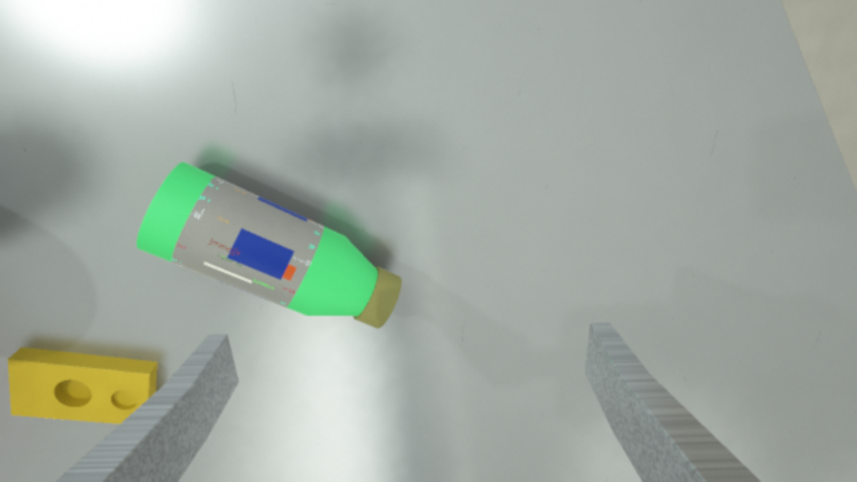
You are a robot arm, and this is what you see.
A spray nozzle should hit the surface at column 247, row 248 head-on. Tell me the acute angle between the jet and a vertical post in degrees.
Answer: 17
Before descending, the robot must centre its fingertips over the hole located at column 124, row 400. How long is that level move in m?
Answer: 0.176
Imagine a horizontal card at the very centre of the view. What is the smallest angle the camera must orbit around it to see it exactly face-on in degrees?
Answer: 23
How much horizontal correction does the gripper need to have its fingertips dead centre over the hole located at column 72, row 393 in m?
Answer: 0.194
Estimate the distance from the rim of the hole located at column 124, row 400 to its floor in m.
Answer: 0.004
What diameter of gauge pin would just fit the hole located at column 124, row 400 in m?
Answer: 0.013
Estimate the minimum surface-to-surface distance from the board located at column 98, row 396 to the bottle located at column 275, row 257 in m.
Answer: 0.079
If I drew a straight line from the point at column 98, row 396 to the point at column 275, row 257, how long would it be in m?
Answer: 0.145
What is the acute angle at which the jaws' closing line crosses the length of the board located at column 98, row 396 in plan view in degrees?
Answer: 16
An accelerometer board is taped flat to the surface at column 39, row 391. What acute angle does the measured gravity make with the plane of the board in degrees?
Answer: 90
